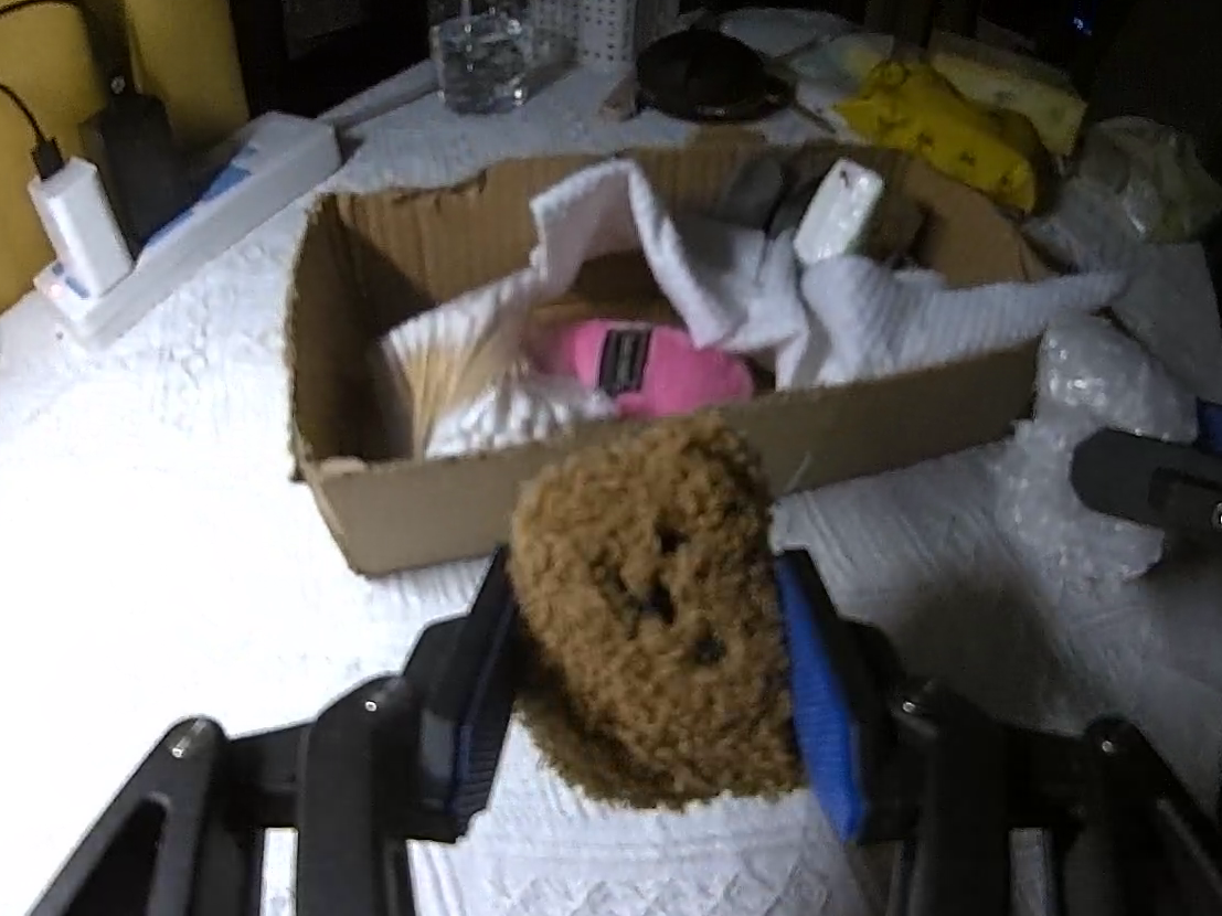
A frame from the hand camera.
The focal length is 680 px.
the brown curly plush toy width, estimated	40 mm
